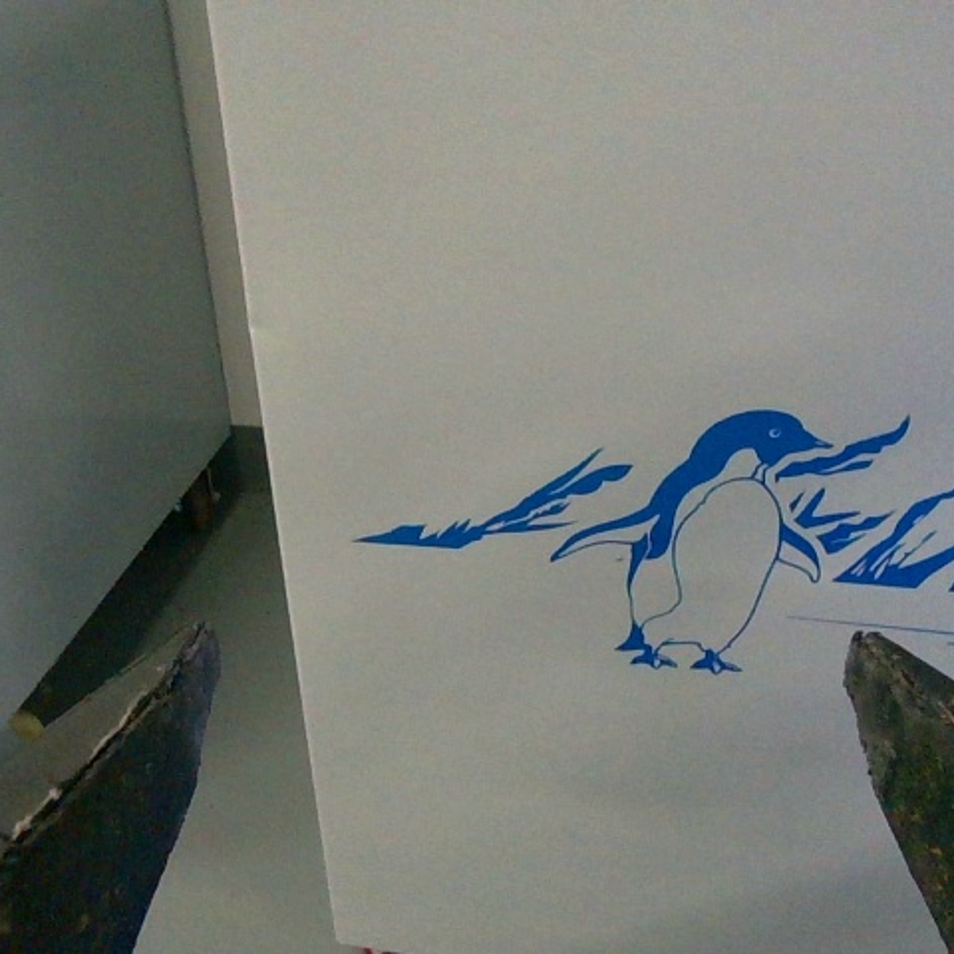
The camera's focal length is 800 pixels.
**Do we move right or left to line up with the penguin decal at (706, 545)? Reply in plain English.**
From what I can see, right.

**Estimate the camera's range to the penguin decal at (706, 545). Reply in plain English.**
About 32.8 cm.

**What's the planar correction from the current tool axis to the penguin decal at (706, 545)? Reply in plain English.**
Shift 9.3 cm to the right and 11.5 cm down.

